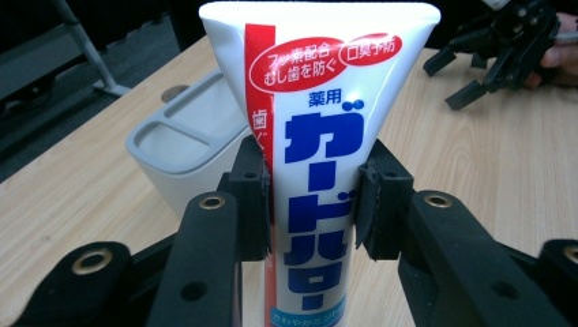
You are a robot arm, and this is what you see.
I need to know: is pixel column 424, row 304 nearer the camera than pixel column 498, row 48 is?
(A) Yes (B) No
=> (A)
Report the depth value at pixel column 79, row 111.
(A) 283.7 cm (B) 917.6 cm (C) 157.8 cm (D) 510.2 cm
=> (C)
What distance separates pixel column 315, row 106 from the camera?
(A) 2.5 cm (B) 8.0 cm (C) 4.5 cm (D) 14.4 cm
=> (B)
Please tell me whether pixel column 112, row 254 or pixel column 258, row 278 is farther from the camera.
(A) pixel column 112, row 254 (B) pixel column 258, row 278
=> (B)
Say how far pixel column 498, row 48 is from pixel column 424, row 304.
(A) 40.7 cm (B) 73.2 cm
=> (A)
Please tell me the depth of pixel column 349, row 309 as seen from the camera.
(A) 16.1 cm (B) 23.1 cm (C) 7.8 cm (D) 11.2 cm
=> (B)
